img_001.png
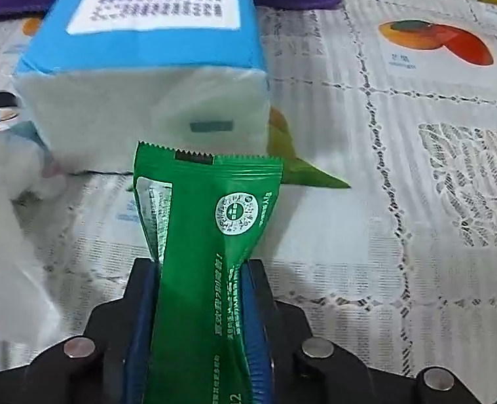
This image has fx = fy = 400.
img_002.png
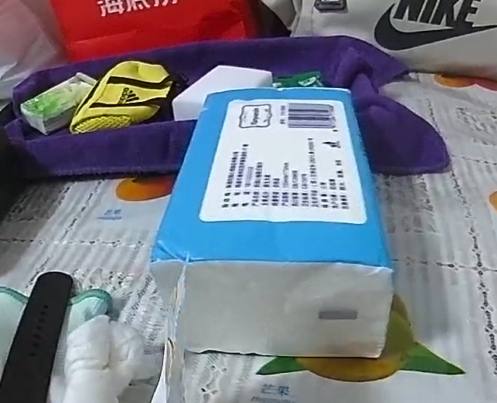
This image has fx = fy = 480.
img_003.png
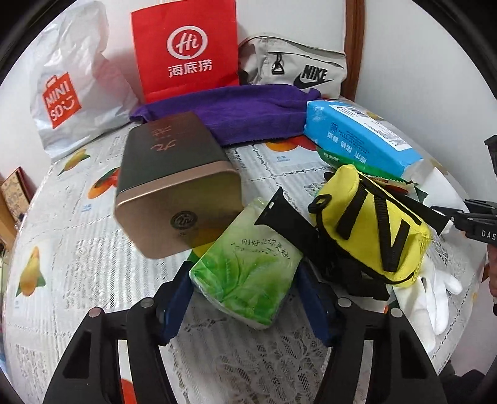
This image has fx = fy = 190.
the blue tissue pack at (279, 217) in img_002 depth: 18.0 cm.
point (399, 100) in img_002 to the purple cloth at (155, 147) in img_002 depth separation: 10.1 cm.
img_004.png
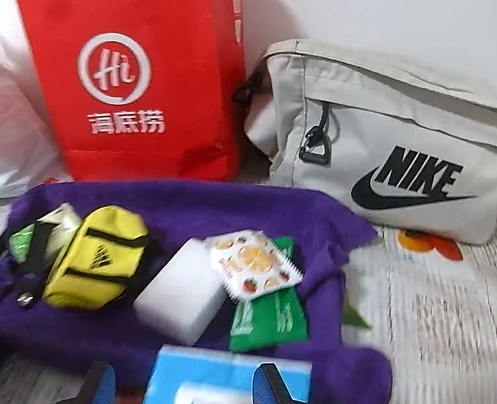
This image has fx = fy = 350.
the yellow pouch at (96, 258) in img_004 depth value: 28.7 cm.
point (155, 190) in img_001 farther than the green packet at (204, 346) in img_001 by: 2.1 cm.
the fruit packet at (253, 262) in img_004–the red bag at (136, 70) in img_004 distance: 23.0 cm.
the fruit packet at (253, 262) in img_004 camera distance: 27.7 cm.
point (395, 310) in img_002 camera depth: 21.1 cm.
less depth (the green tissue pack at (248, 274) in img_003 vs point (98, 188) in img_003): The green tissue pack at (248, 274) in img_003.
